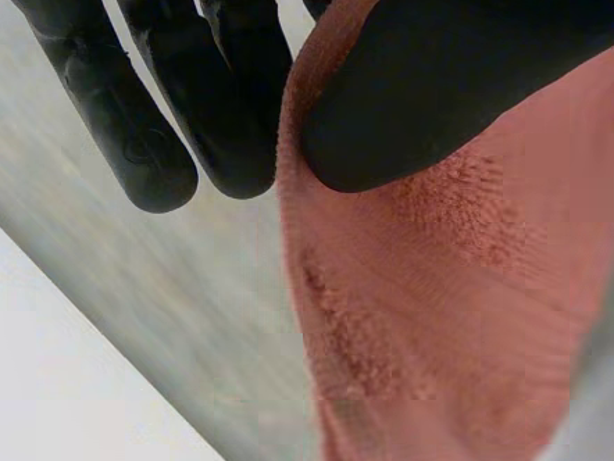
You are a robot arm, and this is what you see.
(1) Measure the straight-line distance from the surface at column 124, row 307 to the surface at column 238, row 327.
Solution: 12.8 centimeters.
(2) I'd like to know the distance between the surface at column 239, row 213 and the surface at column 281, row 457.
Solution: 26.4 centimeters.
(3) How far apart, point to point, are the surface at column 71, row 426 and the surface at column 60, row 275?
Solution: 16.2 centimeters.
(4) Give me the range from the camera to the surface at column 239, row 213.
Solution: 59.0 centimeters.
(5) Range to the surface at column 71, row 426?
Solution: 54.0 centimeters.
